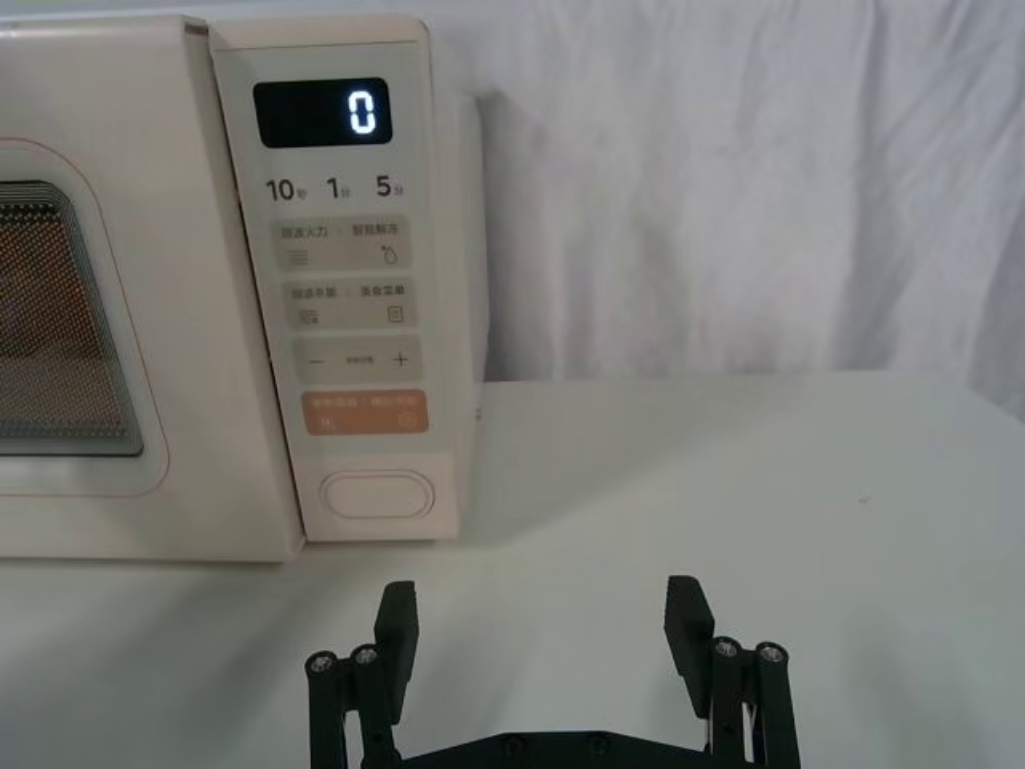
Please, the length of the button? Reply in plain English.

Best guess, 5.4 centimetres.

